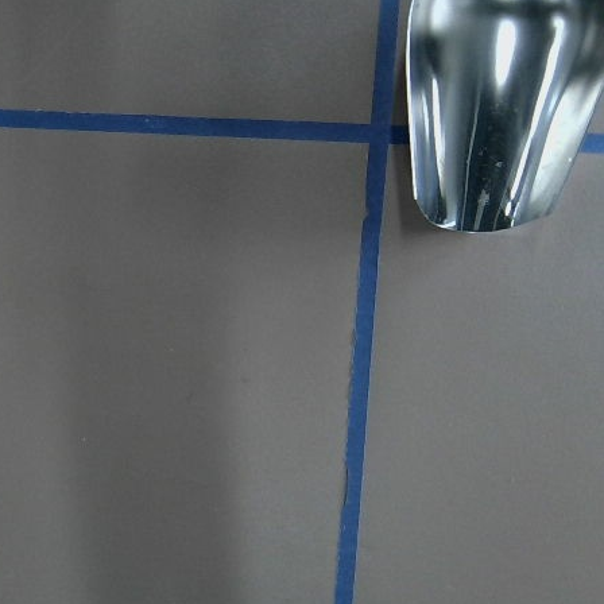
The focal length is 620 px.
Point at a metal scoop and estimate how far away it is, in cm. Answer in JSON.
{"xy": [507, 84], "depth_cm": 30.1}
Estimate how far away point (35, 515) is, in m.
0.359
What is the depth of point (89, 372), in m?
0.353
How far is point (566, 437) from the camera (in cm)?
33.2
